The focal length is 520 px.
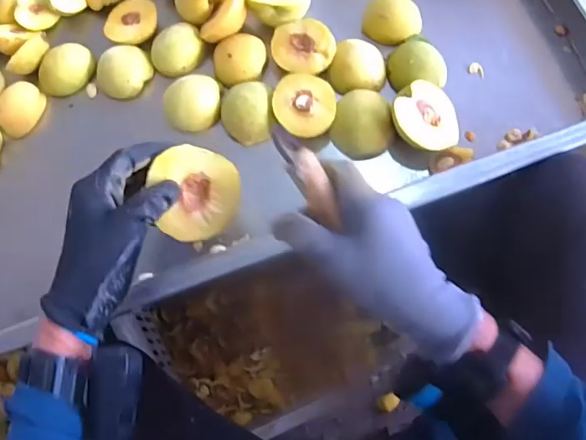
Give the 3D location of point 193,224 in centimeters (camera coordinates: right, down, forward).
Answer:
(-8.0, 0.4, 41.2)

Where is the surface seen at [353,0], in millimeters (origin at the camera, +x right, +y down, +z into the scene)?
(73, -266, 585)

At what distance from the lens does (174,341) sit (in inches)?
27.65

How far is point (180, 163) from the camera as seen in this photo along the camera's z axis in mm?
404

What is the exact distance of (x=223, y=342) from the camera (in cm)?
69.2

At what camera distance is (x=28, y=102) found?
53.2 centimetres

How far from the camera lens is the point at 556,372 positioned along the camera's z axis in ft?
1.032

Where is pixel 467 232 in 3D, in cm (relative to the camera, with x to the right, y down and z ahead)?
(15.7, 1.1, 44.6)

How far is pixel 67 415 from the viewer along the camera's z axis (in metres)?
0.329

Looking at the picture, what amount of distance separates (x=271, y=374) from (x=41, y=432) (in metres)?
0.394

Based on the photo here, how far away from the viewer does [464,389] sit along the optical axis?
328 mm

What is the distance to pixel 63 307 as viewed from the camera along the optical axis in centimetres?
34.5

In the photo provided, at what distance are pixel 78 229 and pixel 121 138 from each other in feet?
0.699

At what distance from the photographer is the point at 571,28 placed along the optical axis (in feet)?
1.695

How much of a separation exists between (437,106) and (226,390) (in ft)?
1.522
